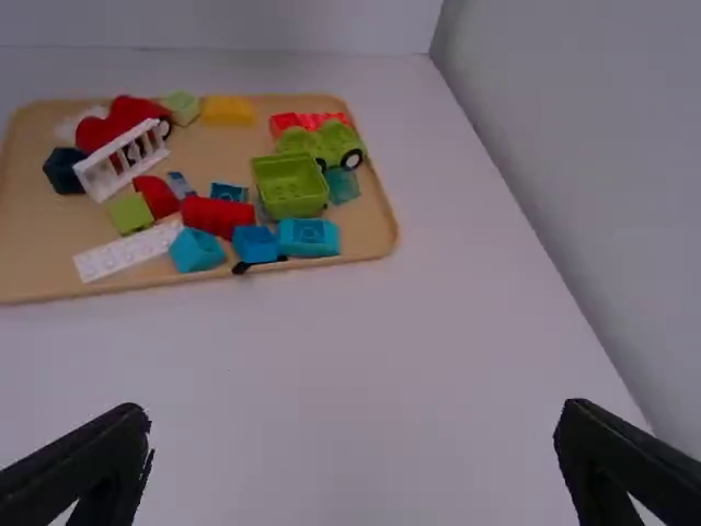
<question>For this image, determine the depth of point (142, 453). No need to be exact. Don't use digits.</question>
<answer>Four inches</answer>
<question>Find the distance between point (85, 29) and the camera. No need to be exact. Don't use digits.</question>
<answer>Twenty-two inches</answer>
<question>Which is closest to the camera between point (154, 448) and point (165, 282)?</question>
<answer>Point (154, 448)</answer>
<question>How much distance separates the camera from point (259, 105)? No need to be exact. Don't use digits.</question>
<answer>Twenty-one inches</answer>
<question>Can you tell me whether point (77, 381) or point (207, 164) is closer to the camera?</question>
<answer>Point (77, 381)</answer>
